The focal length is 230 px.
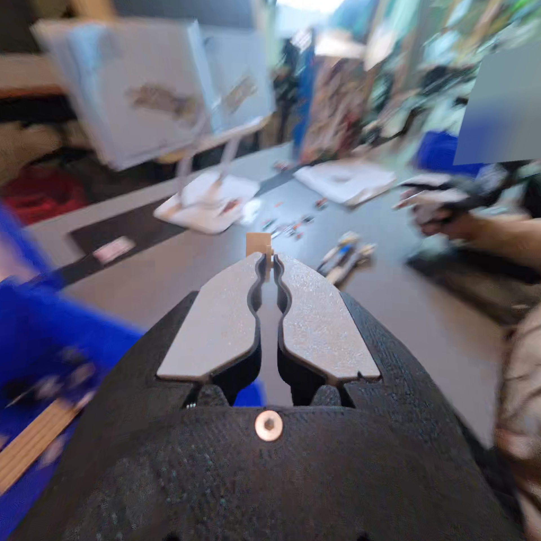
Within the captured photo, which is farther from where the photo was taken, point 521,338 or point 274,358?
point 521,338

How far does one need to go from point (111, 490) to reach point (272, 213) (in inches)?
20.89

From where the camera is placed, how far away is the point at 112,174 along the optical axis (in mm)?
1956

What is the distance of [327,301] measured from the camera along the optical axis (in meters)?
0.091

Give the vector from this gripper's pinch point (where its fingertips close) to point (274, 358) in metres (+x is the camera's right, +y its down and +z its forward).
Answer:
(0.006, 0.129, 0.165)

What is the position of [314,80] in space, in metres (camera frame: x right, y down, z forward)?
(0.115, -0.498, 0.594)

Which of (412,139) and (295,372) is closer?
(295,372)

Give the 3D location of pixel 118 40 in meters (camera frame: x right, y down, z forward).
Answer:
(-0.172, -0.260, 0.257)

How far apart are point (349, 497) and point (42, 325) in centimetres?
36.6

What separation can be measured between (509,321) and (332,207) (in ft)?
1.325

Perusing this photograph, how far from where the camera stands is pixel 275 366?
302 mm

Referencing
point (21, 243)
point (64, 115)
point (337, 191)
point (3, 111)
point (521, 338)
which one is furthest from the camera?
point (64, 115)

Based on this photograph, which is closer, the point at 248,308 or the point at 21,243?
the point at 248,308

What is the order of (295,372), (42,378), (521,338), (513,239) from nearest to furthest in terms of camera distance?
(295,372), (42,378), (521,338), (513,239)

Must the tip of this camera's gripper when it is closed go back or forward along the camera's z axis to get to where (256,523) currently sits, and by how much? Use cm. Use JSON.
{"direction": "back", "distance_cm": 10.7}

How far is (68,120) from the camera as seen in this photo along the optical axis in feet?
4.873

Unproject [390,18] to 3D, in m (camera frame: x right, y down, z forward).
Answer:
(0.368, -0.770, 0.695)

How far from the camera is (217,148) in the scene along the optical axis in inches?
91.39

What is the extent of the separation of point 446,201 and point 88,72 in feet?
1.688

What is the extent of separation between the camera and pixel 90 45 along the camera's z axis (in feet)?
0.784

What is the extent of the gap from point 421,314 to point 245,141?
269.3 cm

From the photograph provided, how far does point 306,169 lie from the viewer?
0.697m

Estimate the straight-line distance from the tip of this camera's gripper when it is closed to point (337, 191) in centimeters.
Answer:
56.2

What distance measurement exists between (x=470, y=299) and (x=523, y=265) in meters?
0.171

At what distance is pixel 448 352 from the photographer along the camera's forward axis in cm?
34.2

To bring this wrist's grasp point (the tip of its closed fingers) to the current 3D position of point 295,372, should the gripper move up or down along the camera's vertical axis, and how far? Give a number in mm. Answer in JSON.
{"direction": "down", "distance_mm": 41}

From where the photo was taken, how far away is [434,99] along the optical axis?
226.2 centimetres
